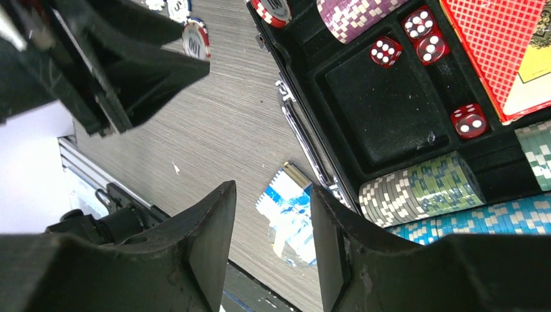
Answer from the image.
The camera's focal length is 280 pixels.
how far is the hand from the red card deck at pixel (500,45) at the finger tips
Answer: 15.9 centimeters.
